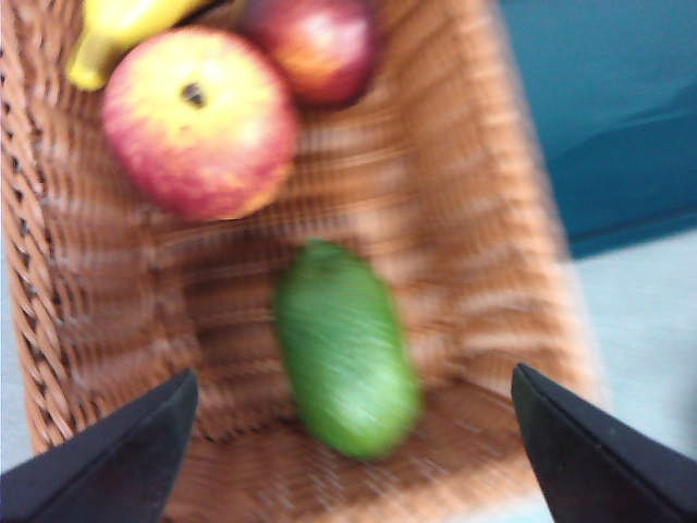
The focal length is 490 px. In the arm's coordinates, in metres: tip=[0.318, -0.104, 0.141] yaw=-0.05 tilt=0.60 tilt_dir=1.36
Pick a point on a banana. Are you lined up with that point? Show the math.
Banana: pixel (113, 33)
Going straight down, the gripper lands at: (342, 380)
Gap right in the picture ≈ -0.093 m
Gap up in the picture ≈ 0.138 m
Picture right, in the arm's axes = (cos(yaw), sin(yaw)) = (cos(-0.05), sin(-0.05)) = (0.999, -0.050)
Picture up, in the arm's axes = (-sin(yaw), cos(yaw)) = (0.050, 0.999)
Move = gap right × picture right + gap up × picture up = -0.093 × (0.999, -0.050) + 0.138 × (0.050, 0.999) = (-0.086, 0.143) m
Target = tip + move = (0.318, -0.104) + (-0.086, 0.143) = (0.232, 0.039) m
Length of the move = √((-0.086)² + 0.143²) = 0.167 m
Lined up (within 0.02 m)? 0.167 ≥ 0.02, so no
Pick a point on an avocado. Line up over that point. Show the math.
Avocado: pixel (345, 348)
Going straight down, the gripper lands at: (342, 380)
Gap right in the picture ≈ 0.001 m
Gap up in the picture ≈ 0.011 m
Picture right, in the arm's axes = (cos(yaw), sin(yaw)) = (cos(-0.05), sin(-0.05)) = (0.999, -0.050)
Picture up, in the arm's axes = (-sin(yaw), cos(yaw)) = (0.050, 0.999)
Move = gap right × picture right + gap up × picture up = 0.001 × (0.999, -0.050) + 0.011 × (0.050, 0.999) = (0.002, 0.011) m
Target = tip + move = (0.318, -0.104) + (0.002, 0.011) = (0.320, -0.093) m
Length of the move = √(0.002² + 0.011²) = 0.011 m
Already lined up (within 0.02 m)? 0.011 < 0.02, so yes
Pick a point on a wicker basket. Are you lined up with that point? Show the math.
Wicker basket: pixel (459, 217)
Going straight down, the gripper lands at: (342, 380)
Gap right in the picture ≈ 0.055 m
Gap up in the picture ≈ 0.073 m
Picture right, in the arm's axes = (cos(yaw), sin(yaw)) = (cos(-0.05), sin(-0.05)) = (0.999, -0.050)
Picture up, in the arm's axes = (-sin(yaw), cos(yaw)) = (0.050, 0.999)
Move = gap right × picture right + gap up × picture up = 0.055 × (0.999, -0.050) + 0.073 × (0.050, 0.999) = (0.059, 0.070) m
Target = tip + move = (0.318, -0.104) + (0.059, 0.070) = (0.377, -0.034) m
Length of the move = √(0.059² + 0.070²) = 0.092 m
Lined up (within 0.02 m)? 0.092 ≥ 0.02, so no
